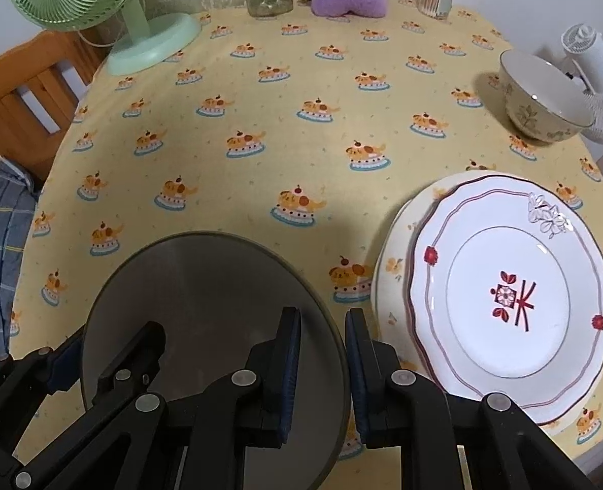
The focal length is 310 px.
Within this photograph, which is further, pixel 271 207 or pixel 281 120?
pixel 281 120

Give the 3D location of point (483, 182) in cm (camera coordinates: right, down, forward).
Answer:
(13.0, -4.5, 19.5)

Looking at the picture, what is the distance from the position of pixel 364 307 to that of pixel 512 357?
115 mm

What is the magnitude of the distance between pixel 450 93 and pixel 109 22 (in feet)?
2.058

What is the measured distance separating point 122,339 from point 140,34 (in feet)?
1.573

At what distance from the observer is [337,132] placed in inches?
11.25

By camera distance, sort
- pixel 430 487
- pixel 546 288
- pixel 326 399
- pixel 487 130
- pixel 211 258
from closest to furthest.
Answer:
1. pixel 430 487
2. pixel 326 399
3. pixel 211 258
4. pixel 546 288
5. pixel 487 130

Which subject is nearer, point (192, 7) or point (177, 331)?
point (177, 331)

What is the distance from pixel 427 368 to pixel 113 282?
0.556 ft

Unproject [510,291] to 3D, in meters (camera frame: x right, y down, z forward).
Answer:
(0.150, 0.034, 0.187)

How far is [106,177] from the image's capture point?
0.287m

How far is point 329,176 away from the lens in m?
0.265

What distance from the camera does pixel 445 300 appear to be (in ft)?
0.602

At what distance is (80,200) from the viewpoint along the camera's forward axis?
0.277 metres

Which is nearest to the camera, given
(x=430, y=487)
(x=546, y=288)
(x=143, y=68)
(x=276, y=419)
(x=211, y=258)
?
(x=430, y=487)

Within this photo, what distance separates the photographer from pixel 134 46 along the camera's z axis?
37.3 centimetres

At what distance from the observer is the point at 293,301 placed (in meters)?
0.120

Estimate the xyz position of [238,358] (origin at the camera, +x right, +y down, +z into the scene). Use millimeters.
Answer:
(-31, 55, 144)

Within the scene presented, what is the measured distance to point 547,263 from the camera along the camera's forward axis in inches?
7.45

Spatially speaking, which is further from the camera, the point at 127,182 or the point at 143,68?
the point at 143,68

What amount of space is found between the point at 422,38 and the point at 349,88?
0.180 m

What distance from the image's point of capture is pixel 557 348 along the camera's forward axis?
0.531 feet
